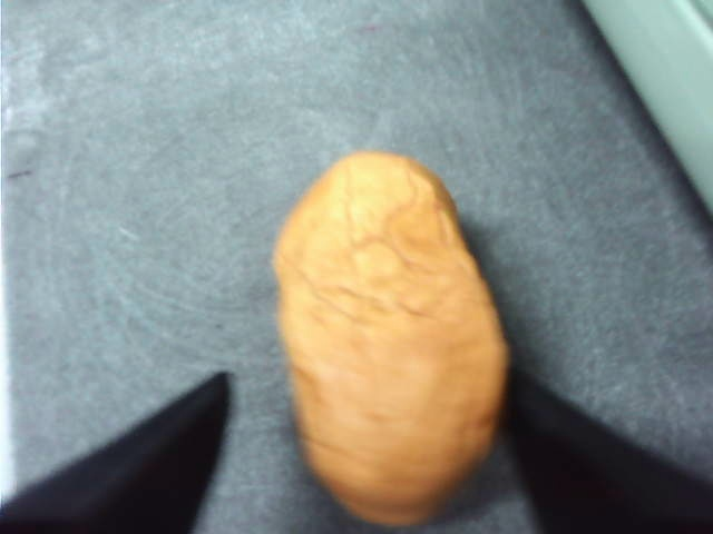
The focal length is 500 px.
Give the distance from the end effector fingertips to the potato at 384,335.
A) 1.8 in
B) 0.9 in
B)
